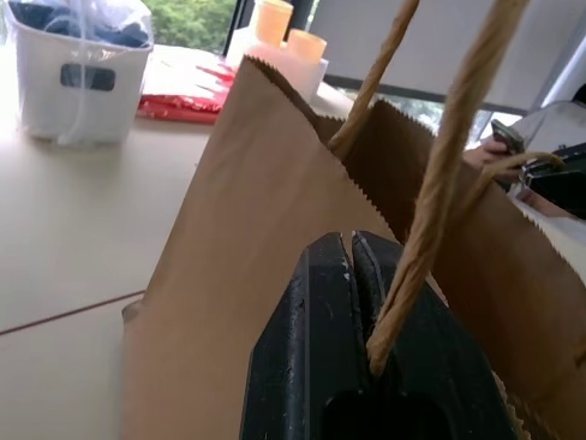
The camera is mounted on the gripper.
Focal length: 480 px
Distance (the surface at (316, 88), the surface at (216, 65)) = 168 mm.
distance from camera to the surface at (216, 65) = 674 mm.
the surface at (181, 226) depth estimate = 213 mm.
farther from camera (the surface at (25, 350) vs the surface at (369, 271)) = The surface at (25, 350).
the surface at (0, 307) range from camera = 247 mm.
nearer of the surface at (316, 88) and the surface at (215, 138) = The surface at (215, 138).
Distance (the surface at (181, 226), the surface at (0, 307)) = 116 mm.
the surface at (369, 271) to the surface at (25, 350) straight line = 218 mm.
